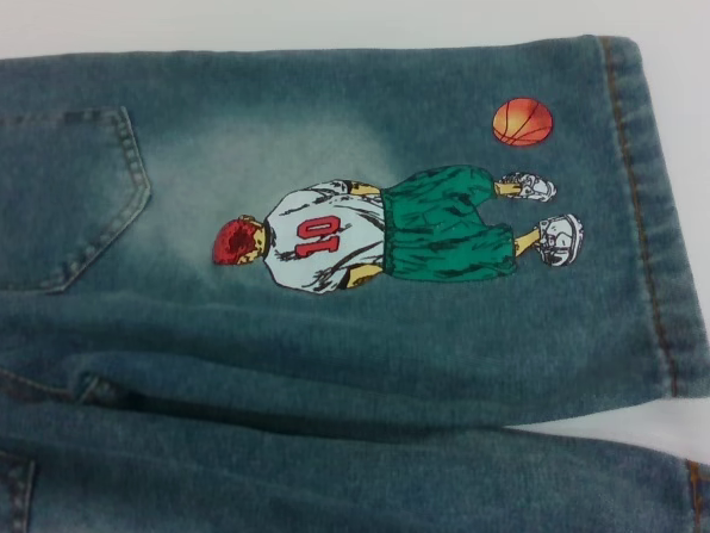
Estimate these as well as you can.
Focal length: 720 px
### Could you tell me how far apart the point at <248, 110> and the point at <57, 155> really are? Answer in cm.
10.6cm.

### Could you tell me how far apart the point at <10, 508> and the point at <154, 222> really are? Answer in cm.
14.2cm.

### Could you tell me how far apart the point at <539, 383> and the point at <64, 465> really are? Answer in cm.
19.3cm.

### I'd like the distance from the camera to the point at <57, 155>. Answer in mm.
394mm.

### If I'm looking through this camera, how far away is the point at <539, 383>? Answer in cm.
28.4cm.

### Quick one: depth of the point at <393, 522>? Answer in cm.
26.4cm.

